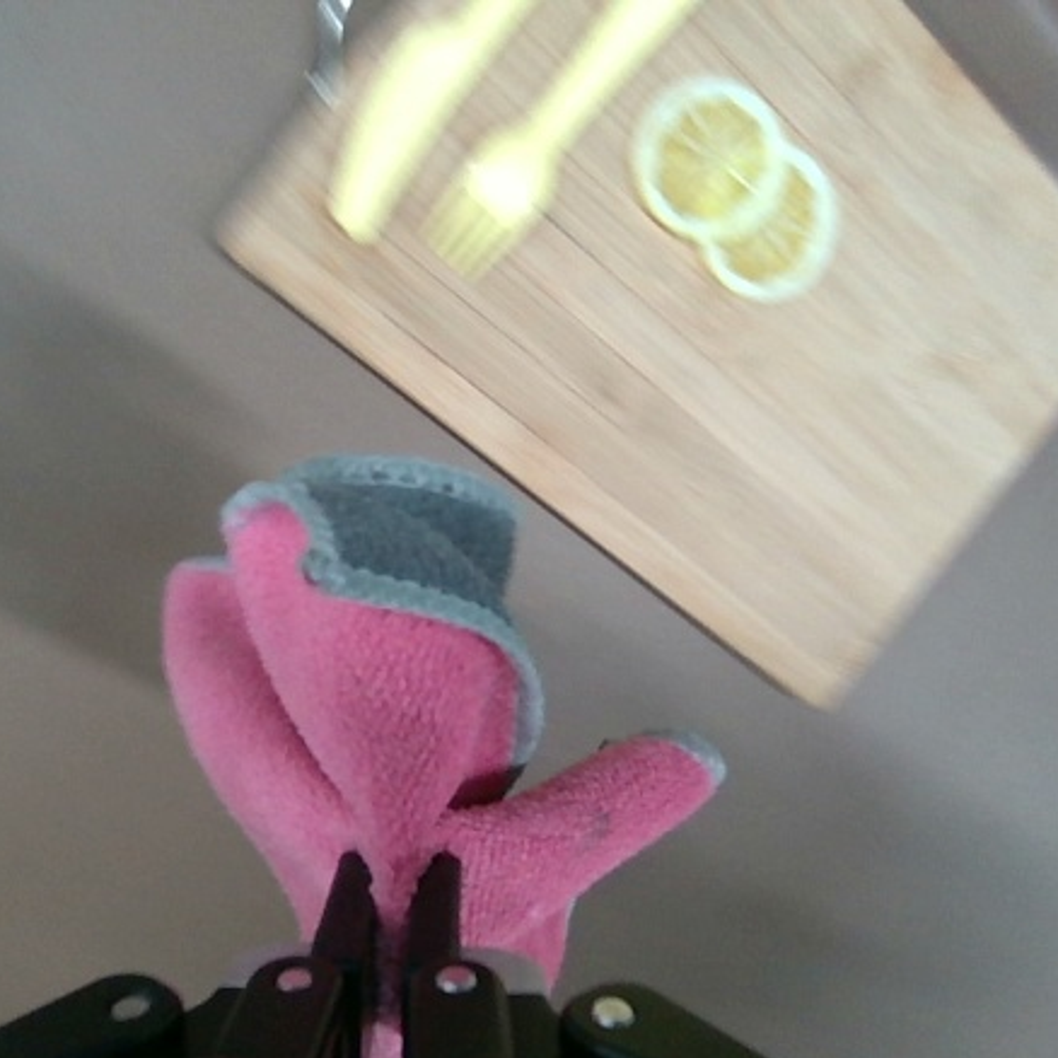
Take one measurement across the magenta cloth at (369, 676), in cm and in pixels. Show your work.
Actual size ≈ 9.5 cm
Edges: (228, 506), (569, 917)
Size in the image = sqrt((569 - 228)^2 + (917 - 506)^2) = 534 px
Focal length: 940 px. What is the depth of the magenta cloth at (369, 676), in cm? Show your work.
Depth = focal length * actual size / size in the image = 940 * 9.5 / 534 = 16.7 cm
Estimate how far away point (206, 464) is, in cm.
36.6
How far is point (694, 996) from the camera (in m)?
0.475
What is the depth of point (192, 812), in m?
0.398
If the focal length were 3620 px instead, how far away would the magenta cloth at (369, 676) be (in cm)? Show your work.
Depth = focal length * actual size / size in the image = 3620 * 9.5 / 534 = 64.4 cm
